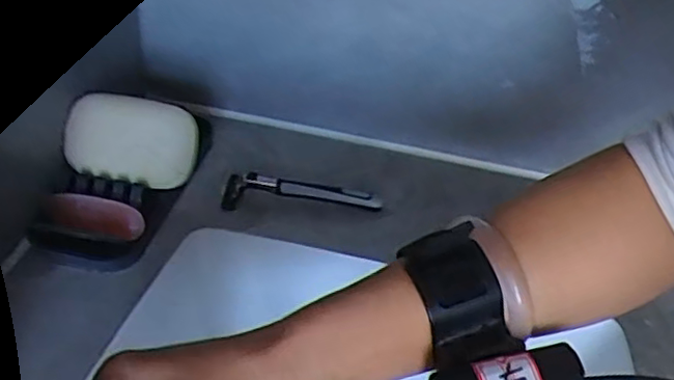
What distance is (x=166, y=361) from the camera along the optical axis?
26.3cm

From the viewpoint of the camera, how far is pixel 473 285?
28.6 centimetres

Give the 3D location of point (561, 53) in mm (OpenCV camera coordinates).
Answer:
(176, -107, 509)

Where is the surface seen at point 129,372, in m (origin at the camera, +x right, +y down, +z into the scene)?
(-0.084, 0.074, 0.264)

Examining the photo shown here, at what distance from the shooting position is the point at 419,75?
0.548 metres

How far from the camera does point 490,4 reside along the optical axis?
507 mm

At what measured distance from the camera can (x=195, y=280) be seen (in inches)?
19.18

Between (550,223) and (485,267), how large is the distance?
0.040 m

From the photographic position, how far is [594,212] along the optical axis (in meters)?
0.303

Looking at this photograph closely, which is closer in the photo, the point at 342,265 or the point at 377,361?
the point at 377,361

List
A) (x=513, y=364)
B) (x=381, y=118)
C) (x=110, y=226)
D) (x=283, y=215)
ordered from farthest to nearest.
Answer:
1. (x=381, y=118)
2. (x=283, y=215)
3. (x=110, y=226)
4. (x=513, y=364)

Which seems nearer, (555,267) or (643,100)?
(555,267)

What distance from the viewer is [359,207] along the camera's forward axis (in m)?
0.509

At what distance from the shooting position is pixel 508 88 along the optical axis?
21.62 inches

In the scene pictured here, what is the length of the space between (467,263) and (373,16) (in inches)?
11.13

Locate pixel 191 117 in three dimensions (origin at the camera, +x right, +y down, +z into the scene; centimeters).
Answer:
(-10.7, -5.3, 47.9)

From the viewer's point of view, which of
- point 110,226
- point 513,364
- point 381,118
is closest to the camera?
point 513,364

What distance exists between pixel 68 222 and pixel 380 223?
22.3cm

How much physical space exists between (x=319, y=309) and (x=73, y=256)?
0.745 ft

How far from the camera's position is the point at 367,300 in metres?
0.282

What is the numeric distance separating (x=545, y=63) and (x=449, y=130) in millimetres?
99

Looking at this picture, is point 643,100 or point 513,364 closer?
point 513,364

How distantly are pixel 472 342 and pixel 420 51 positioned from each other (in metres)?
0.308
